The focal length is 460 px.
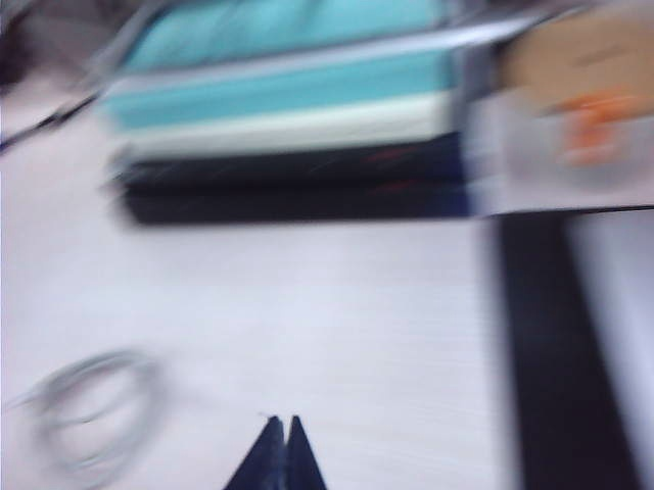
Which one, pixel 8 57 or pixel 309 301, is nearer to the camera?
pixel 309 301

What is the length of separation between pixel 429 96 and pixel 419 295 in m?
0.129

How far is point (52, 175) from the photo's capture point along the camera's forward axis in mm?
489

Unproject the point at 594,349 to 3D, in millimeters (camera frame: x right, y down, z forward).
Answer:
(143, 58, 256)

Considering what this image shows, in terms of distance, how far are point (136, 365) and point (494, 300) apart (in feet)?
0.793

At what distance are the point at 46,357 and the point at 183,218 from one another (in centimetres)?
14.2

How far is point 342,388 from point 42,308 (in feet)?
0.859

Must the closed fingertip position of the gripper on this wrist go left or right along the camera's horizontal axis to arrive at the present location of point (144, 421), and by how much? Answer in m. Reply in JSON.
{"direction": "left", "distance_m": 0.110}

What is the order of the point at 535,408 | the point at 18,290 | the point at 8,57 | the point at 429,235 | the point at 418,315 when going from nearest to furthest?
the point at 535,408
the point at 418,315
the point at 429,235
the point at 18,290
the point at 8,57

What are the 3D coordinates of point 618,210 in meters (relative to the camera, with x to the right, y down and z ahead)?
(0.184, -0.021, 0.300)

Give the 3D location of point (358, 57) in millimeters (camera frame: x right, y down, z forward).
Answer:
(16, -119, 299)

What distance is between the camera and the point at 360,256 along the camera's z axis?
33.0cm

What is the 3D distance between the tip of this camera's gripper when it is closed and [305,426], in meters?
0.186

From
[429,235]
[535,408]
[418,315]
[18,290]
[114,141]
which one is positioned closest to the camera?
[535,408]

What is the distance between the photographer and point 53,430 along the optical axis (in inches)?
12.09

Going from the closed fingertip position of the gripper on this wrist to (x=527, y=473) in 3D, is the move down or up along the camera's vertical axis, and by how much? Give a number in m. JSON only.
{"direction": "down", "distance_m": 0.076}

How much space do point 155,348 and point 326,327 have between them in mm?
123

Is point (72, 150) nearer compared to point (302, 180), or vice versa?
point (302, 180)

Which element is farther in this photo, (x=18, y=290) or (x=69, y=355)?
(x=18, y=290)

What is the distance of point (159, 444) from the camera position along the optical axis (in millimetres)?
283

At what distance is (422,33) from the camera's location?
0.294 m

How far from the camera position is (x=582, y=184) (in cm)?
30.4

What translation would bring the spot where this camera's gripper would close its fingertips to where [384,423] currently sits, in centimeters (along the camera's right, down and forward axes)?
(3.8, 6.3, 16.3)

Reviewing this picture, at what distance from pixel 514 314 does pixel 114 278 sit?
30.1 cm

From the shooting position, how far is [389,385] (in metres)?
0.271

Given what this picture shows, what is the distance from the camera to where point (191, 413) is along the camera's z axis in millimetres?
290

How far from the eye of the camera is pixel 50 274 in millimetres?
398
